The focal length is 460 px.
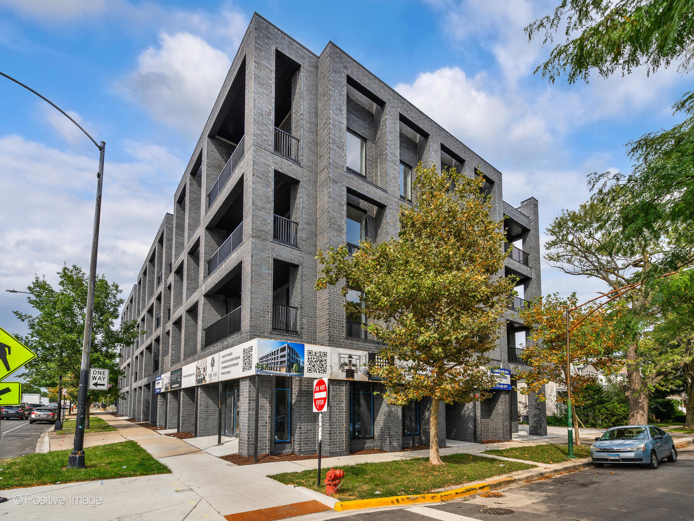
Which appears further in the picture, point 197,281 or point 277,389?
point 197,281

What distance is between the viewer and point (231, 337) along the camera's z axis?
59.2 ft

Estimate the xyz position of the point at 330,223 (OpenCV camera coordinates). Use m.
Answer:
(-0.67, -1.50, 18.41)

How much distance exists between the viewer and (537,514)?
30.7ft

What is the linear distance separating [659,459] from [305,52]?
20801 mm

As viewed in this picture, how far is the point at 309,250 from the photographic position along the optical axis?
1850 cm

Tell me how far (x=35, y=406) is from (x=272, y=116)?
47760mm

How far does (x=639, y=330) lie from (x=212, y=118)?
21657 millimetres

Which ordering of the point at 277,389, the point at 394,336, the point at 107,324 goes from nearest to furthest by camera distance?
the point at 394,336
the point at 277,389
the point at 107,324

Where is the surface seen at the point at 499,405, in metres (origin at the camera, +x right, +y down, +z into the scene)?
(8.44, 8.04, 25.53)

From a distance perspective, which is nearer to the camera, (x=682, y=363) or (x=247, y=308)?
(x=247, y=308)

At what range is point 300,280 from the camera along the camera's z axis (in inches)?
711

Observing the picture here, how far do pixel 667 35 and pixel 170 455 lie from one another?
18211 millimetres

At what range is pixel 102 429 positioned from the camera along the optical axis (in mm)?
30469

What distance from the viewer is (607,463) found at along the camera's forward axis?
16453 millimetres

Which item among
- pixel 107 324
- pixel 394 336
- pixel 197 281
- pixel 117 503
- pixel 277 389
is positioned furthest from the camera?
pixel 107 324

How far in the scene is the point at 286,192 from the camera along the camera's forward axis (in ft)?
69.1

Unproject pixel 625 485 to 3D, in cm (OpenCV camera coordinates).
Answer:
(757, 609, 1248)

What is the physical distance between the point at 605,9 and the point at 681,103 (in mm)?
1852

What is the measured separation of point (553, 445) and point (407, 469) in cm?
1146

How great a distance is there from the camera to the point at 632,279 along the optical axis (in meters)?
9.21

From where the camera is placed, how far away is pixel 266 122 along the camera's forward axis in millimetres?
18094
